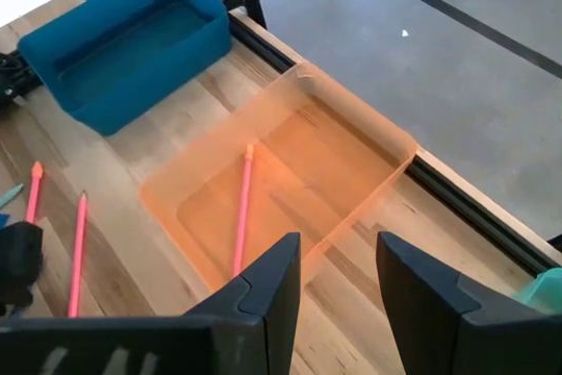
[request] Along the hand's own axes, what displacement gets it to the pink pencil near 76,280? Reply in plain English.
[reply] Looks like 28.2 cm to the left, 18.0 cm down and 22.7 cm forward.
